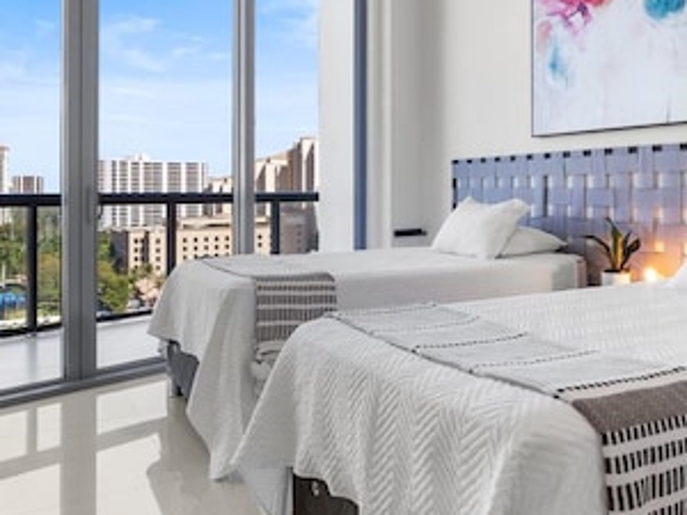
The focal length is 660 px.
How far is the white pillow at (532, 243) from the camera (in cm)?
345.6
